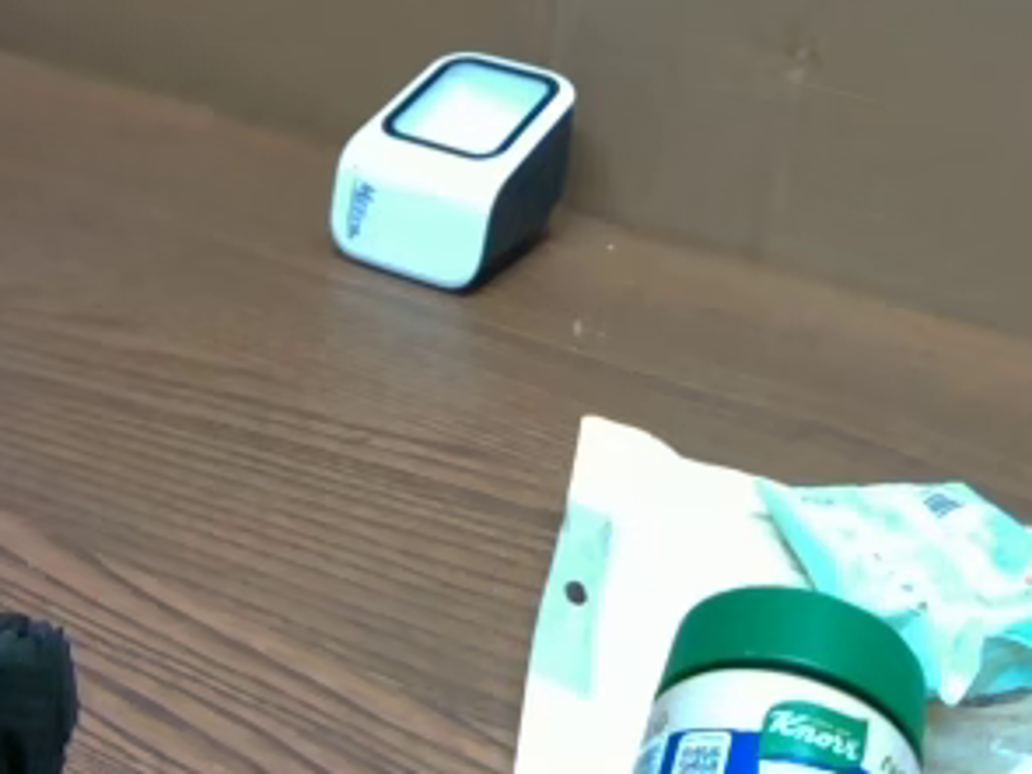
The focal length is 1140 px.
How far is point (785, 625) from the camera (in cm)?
26.7
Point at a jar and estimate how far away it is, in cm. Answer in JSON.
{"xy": [764, 740], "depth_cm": 24.3}
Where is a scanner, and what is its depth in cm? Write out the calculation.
Position in the image: (449, 173)
Endpoints: (354, 133), (557, 201)
Apparent size = sqrt((557 - 354)^2 + (201 - 133)^2) = 214 px
Real size: about 11.4 cm
Depth = focal length * real size / apparent size = 1140 * 11.4 / 214 = 60.7 cm
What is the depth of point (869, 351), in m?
0.57
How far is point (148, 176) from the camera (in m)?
0.65
